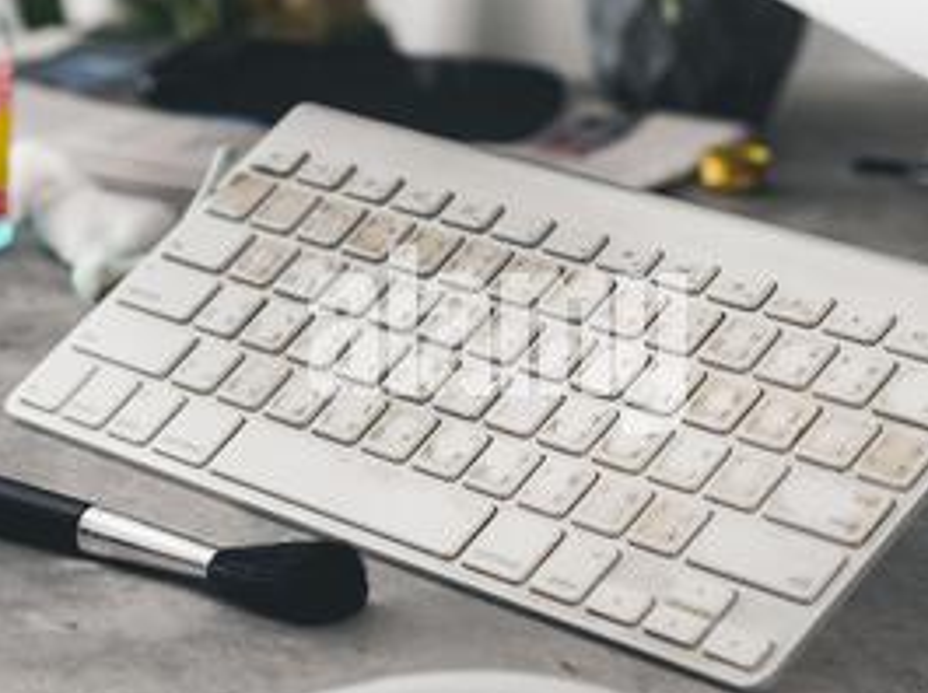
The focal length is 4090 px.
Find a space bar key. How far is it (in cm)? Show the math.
Pixel: (351, 488)
Endpoints: (229, 446), (478, 530)
Size in pixels = √((478 − 229)² + (530 − 446)²) = 263 px
Physical size ≈ 6.3 cm
Depth = focal length × physical size ÷ size in pixels = 4090 × 6.3 ÷ 263 = 98.0 cm
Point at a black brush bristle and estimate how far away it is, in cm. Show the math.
Pixel: (295, 582)
Endpoints: (208, 575), (365, 586)
Size in pixels = √((365 − 208)² + (586 − 575)²) = 157 px
Physical size ≈ 3.6 cm
Depth = focal length × physical size ÷ size in pixels = 4090 × 3.6 ÷ 157 = 93.8 cm
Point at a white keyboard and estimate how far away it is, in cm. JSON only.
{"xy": [544, 390], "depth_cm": 98.7}
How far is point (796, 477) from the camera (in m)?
0.940
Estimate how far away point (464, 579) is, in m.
0.948
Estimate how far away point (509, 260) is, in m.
1.022
